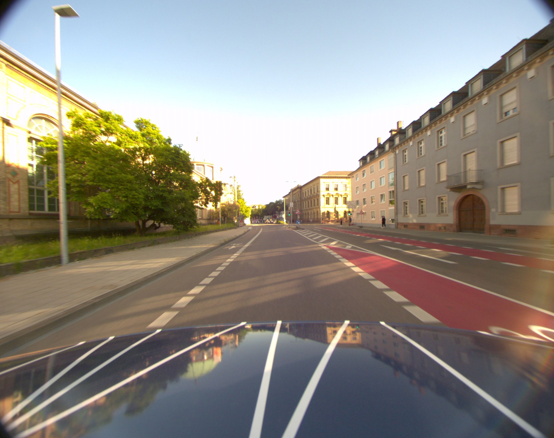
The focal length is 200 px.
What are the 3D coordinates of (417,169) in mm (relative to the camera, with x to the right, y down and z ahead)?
(16652, -5871, 23556)

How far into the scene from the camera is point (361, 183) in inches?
1557

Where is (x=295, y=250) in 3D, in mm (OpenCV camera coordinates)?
(945, 1640, 10359)

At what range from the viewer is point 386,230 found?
25517 millimetres

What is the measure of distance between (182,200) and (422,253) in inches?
499

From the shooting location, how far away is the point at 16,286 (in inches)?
200

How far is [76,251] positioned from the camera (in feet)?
27.6

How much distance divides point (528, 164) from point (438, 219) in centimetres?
837

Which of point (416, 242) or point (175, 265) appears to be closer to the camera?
point (175, 265)

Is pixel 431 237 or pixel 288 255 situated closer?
pixel 288 255

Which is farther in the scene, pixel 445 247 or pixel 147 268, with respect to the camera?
pixel 445 247

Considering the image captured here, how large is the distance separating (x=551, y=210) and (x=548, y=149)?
3.67 metres

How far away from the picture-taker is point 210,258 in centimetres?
941

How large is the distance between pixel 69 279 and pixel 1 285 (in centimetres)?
124

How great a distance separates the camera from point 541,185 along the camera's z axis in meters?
12.3

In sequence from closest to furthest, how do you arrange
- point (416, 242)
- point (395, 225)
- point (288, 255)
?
point (288, 255) < point (416, 242) < point (395, 225)

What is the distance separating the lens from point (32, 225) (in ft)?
36.1

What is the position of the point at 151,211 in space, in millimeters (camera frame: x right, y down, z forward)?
(-7258, -442, 11721)

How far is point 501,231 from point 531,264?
11.3 metres

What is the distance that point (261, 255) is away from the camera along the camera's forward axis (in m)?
9.59

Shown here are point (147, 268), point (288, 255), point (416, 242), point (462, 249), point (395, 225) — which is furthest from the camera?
point (395, 225)

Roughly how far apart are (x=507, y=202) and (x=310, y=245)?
595 inches

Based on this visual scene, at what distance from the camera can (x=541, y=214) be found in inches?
483
